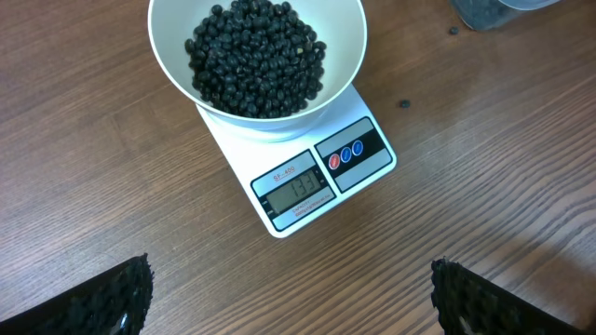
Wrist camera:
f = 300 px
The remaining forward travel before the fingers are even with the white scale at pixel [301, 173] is 19.2 cm.
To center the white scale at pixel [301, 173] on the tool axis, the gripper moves 0.3 cm right and 6.2 cm down.
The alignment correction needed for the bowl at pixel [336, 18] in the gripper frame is 3.5 cm right and 7.4 cm up.
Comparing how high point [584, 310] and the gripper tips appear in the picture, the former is lower.
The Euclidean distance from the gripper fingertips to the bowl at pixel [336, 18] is 25.0 cm.
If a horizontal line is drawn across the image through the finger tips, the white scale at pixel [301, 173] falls above it.
